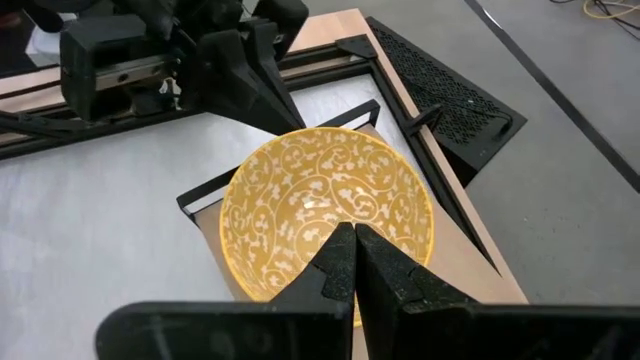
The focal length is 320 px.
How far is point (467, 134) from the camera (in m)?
0.869
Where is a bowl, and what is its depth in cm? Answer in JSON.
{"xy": [325, 176], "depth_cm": 23.6}
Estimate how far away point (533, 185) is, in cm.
148.3
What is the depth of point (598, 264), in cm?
131.8
